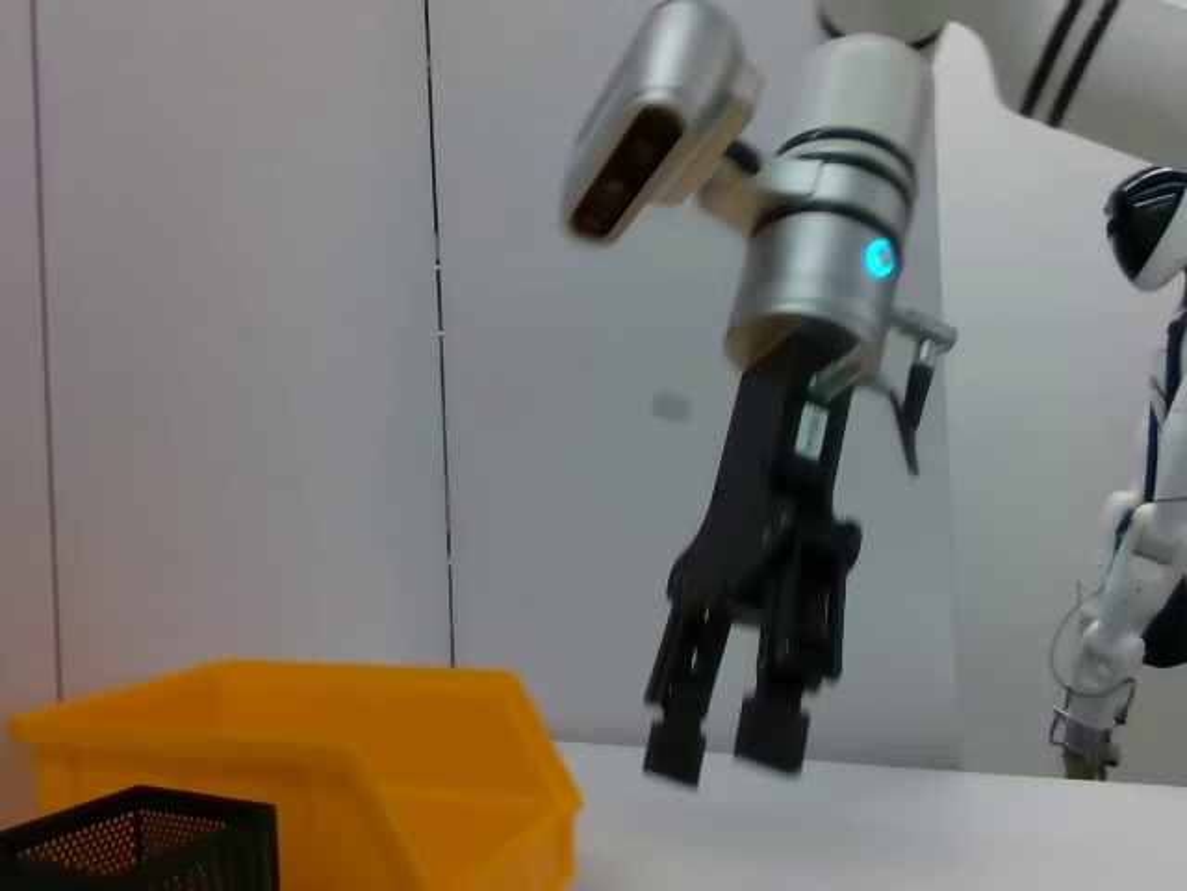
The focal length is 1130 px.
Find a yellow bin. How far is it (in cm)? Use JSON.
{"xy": [410, 778], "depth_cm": 57.0}
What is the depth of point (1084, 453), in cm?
224.8
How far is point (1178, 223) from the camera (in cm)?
178.5
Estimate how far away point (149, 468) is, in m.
0.64
